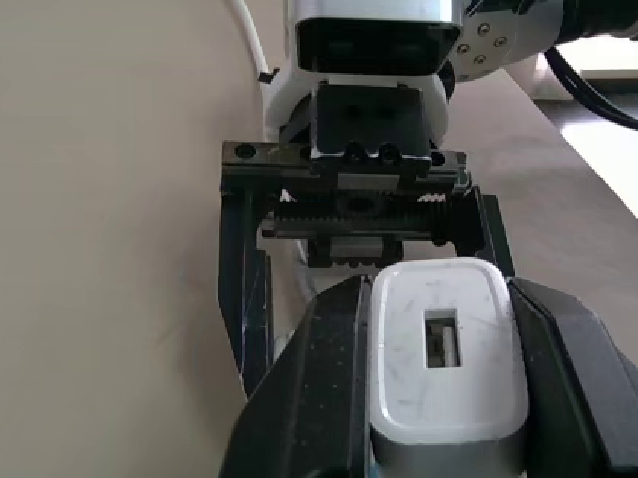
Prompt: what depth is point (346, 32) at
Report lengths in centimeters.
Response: 14.3 cm.

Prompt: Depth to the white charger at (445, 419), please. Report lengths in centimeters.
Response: Somewhere near 7.5 cm.

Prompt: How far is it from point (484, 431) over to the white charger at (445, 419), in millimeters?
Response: About 5 mm.

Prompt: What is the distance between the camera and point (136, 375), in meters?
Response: That's 0.204 m.

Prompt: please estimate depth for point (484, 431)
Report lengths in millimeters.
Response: The camera is 73 mm from point (484, 431).

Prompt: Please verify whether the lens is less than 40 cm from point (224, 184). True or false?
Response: true

